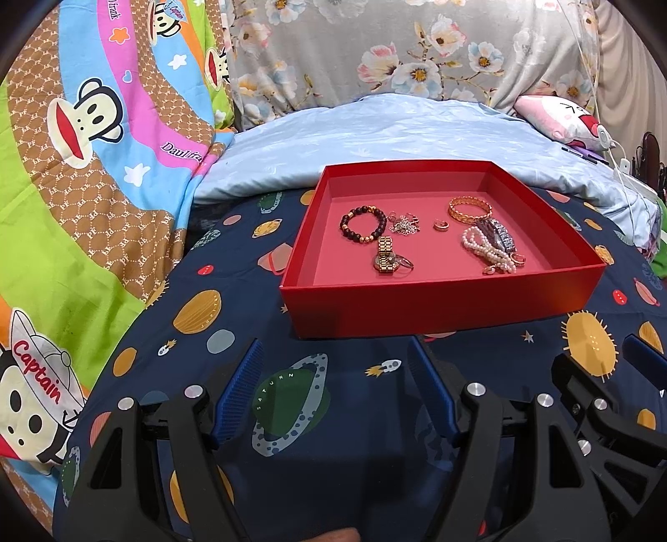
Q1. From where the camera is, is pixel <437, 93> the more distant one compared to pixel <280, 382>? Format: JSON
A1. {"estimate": true}

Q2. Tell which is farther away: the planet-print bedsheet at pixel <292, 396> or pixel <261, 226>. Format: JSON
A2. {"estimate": "pixel <261, 226>"}

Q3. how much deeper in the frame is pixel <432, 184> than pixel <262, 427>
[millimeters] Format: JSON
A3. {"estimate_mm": 195}

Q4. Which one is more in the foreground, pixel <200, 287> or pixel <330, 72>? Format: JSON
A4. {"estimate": "pixel <200, 287>"}

